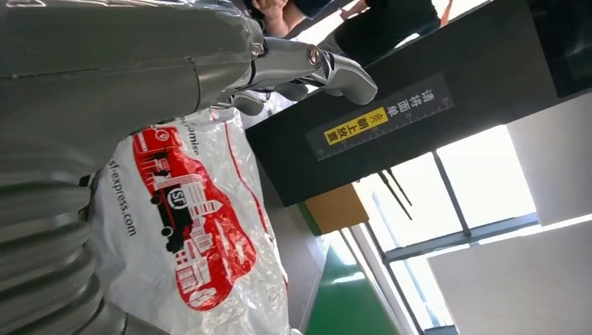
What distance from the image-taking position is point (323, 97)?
0.445 metres
